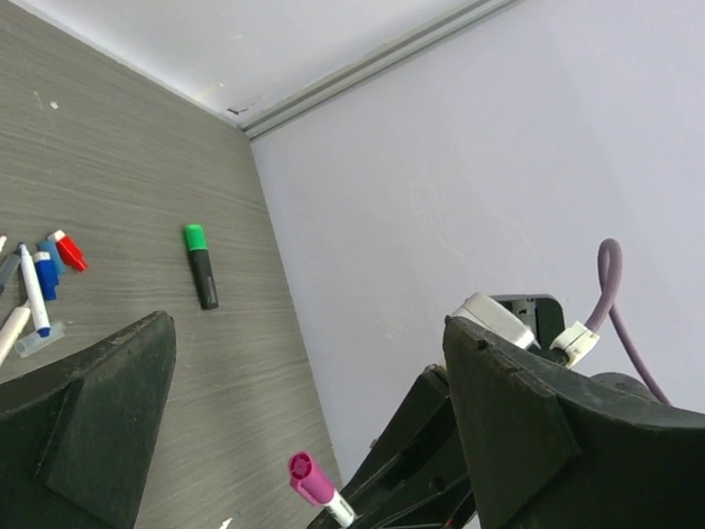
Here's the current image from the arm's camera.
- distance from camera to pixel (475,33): 29.7 inches
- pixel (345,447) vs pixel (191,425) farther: pixel (345,447)
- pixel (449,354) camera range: 5.7 inches
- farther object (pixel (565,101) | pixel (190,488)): pixel (565,101)
